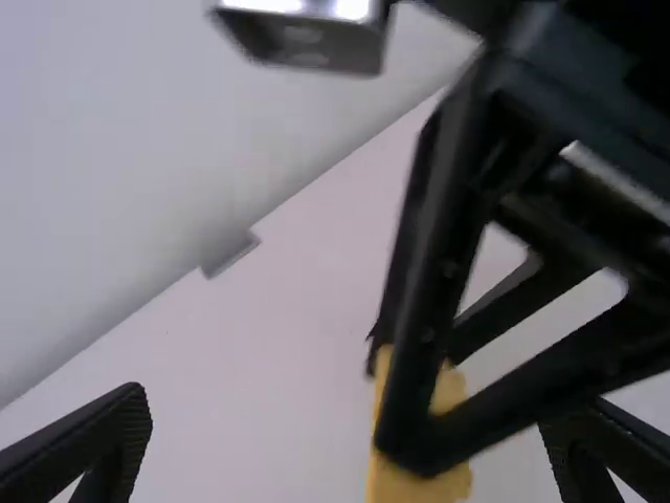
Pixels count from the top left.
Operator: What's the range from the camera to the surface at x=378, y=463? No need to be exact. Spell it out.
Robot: nine centimetres
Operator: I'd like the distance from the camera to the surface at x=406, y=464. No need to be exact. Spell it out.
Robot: nine centimetres
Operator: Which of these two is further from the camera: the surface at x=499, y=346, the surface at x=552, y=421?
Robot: the surface at x=499, y=346
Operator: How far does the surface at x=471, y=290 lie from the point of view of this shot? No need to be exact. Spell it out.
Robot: thirty-three centimetres
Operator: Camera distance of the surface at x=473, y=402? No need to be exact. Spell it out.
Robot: nine centimetres
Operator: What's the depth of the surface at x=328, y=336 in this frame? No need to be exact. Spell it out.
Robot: thirty-four centimetres
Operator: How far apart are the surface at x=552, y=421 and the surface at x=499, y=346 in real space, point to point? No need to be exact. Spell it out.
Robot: twenty-two centimetres
